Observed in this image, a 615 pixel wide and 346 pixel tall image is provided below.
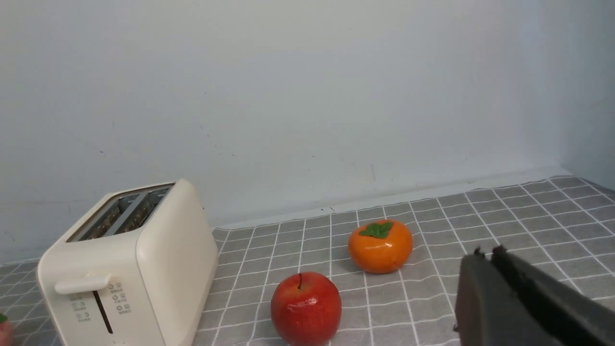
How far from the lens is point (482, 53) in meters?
0.60

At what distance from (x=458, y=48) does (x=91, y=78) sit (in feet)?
1.69

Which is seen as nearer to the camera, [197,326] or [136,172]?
[197,326]

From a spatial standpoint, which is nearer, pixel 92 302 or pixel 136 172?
pixel 92 302

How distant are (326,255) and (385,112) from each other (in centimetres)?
23.2

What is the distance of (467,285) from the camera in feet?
0.35

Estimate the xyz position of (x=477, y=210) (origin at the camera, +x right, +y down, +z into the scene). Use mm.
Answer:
(224, 44, 580)

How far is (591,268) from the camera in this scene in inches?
16.89

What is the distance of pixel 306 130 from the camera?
2.122 ft

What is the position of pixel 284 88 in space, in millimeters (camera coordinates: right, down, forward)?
(-36, -127, 622)

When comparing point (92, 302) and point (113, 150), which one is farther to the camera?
point (113, 150)

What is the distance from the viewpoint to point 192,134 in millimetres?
651

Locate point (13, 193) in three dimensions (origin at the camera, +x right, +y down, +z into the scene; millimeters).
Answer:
(-467, 26, 690)

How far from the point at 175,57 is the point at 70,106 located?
0.18 m

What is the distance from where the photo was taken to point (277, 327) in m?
0.40

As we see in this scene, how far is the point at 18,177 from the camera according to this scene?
2.229 ft

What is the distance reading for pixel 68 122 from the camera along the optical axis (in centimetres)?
64.6

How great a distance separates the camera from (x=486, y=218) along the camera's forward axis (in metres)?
0.56

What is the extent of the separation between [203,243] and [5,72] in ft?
1.28

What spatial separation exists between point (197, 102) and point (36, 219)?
33.7 cm

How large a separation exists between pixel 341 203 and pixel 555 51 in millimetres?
367
